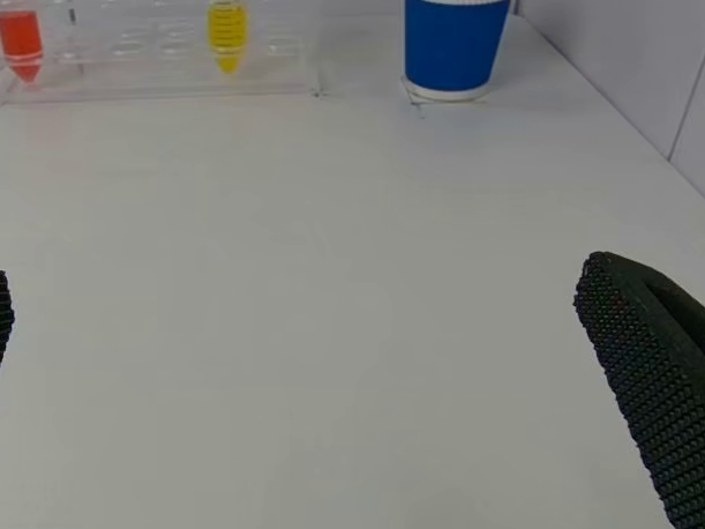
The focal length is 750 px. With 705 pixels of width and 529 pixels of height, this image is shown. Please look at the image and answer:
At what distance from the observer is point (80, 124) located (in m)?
0.494

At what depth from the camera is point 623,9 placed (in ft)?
1.749

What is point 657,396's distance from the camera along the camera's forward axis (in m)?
0.106

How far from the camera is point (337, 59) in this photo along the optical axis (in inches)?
23.73

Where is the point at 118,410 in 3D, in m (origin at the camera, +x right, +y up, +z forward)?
(-0.092, -0.057, 0.282)

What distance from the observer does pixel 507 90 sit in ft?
1.845

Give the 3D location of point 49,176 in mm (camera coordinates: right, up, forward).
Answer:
(-181, 53, 432)

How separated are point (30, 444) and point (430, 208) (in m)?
0.245

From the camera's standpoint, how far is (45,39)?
0.517 metres

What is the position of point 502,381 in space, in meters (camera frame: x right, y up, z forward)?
(0.059, -0.047, 0.312)

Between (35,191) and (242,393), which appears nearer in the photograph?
(242,393)

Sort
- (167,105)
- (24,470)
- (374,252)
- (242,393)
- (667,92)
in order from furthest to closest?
(167,105)
(667,92)
(374,252)
(242,393)
(24,470)

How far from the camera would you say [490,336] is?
335mm

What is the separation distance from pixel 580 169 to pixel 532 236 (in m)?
0.085

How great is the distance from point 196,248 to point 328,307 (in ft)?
0.264

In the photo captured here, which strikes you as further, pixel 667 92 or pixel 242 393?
pixel 667 92

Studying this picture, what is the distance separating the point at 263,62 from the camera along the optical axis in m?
0.543

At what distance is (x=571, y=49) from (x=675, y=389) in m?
0.551

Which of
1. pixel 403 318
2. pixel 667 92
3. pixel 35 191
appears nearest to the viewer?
pixel 403 318

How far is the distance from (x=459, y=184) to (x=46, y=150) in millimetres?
255

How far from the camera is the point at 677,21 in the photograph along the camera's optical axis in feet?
1.548

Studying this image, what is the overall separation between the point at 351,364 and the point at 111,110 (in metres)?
0.299

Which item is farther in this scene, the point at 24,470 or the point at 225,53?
the point at 225,53
